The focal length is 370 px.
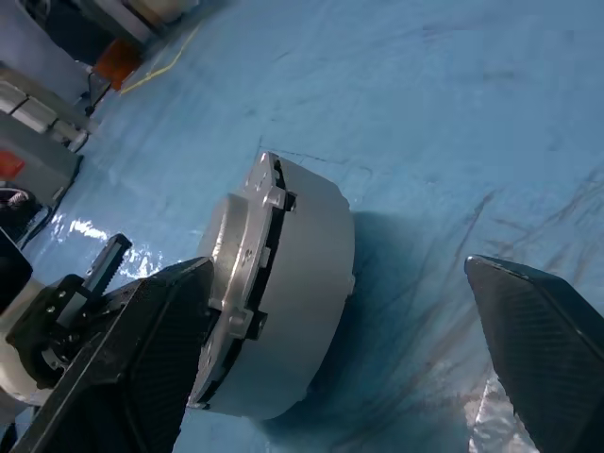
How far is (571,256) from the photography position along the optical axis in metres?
0.107

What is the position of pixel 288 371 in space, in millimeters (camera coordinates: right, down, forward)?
(-3, 44, 112)

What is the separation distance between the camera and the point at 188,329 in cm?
8.2

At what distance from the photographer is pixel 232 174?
26.5 centimetres

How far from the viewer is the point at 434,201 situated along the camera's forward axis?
146 millimetres

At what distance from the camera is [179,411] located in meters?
0.078

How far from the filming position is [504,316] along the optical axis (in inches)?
3.29

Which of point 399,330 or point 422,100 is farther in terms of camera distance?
point 422,100

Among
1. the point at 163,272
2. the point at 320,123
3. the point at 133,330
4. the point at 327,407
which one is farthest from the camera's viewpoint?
the point at 320,123

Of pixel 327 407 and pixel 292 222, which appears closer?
pixel 292 222

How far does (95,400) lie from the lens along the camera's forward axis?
58 mm

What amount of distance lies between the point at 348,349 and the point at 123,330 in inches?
3.58

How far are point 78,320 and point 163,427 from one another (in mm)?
145

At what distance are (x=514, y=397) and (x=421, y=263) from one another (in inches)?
2.37

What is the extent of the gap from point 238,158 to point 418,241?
0.551 ft

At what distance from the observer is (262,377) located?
112 mm

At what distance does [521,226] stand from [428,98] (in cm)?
8.3

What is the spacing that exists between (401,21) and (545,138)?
131 mm

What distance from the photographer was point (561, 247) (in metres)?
0.109

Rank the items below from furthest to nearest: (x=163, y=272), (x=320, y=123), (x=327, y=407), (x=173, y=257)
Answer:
(x=173, y=257) > (x=320, y=123) > (x=327, y=407) > (x=163, y=272)

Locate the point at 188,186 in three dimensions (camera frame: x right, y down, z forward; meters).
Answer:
(-0.092, -0.034, 0.312)

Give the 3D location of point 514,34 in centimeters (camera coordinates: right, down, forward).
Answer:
(9.5, -8.4, 16.1)

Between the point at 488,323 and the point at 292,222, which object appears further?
the point at 292,222
